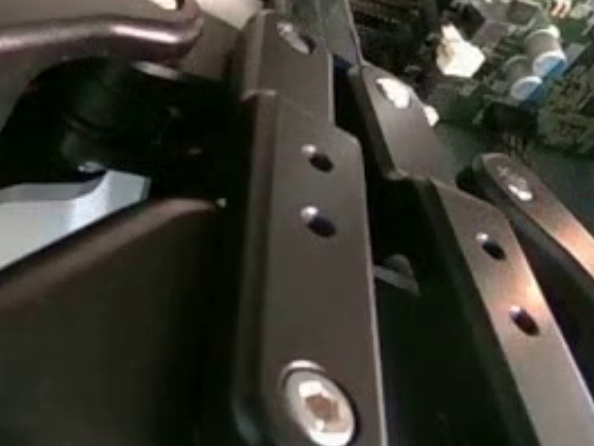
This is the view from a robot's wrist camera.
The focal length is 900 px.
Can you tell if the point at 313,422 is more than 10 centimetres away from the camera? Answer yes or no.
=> No.
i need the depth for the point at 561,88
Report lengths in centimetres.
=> 23.8 centimetres.
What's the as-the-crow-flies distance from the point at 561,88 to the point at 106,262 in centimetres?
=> 18.3 centimetres.
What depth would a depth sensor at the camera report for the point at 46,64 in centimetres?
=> 10.0 centimetres.
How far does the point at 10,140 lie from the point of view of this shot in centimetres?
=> 11.2 centimetres.
